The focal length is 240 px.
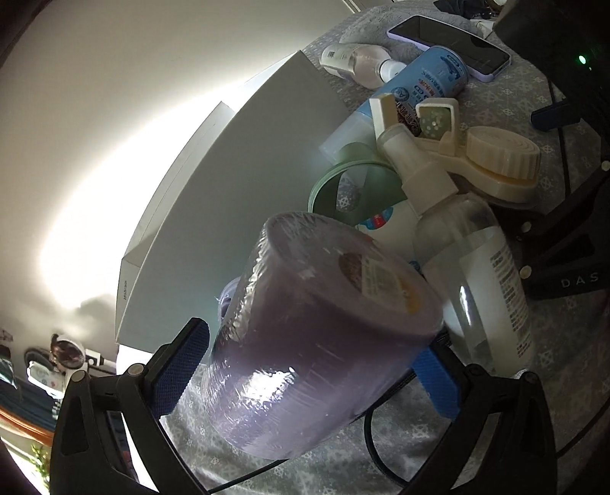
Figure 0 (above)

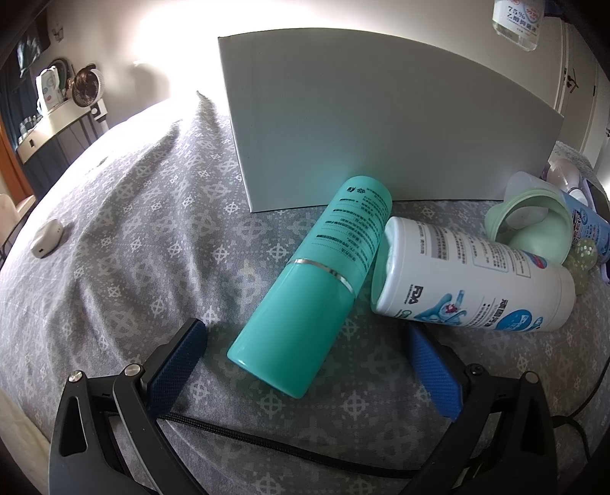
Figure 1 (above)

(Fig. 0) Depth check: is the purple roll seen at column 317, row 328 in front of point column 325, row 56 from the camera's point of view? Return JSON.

{"answer": true}

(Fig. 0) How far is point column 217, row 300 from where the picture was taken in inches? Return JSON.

{"answer_in": 8}

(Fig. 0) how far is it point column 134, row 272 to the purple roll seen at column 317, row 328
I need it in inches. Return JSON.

{"answer_in": 14}

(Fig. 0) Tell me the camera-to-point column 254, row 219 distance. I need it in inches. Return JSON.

{"answer_in": 8}

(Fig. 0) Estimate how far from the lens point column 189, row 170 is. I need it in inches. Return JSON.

{"answer_in": 13}

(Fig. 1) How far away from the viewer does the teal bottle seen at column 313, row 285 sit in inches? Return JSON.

{"answer_in": 3}

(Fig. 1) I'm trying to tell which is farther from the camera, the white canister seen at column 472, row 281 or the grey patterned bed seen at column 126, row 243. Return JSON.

{"answer": "grey patterned bed"}

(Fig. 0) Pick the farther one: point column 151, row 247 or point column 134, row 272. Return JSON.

{"answer": "point column 134, row 272"}

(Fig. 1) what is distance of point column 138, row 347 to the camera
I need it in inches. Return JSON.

{"answer_in": 4}

